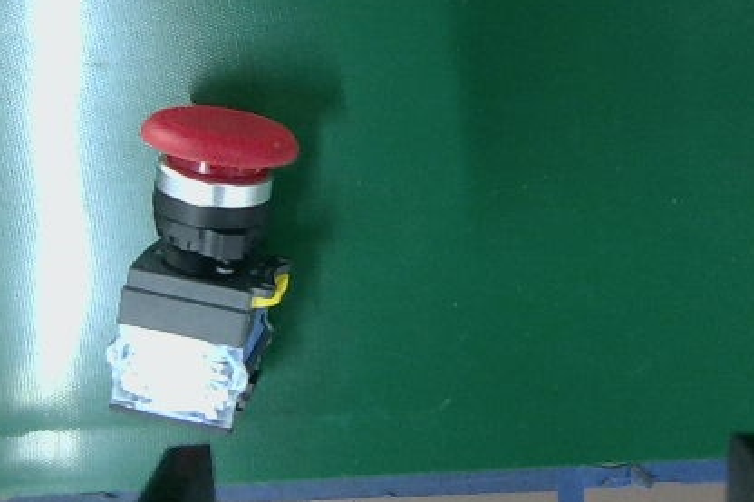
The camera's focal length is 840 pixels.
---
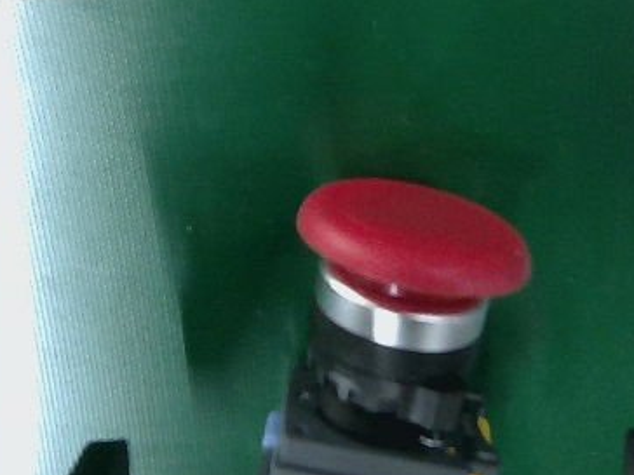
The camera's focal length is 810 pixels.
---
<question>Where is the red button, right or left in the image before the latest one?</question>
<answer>left</answer>
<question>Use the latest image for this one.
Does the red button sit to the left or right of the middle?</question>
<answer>right</answer>
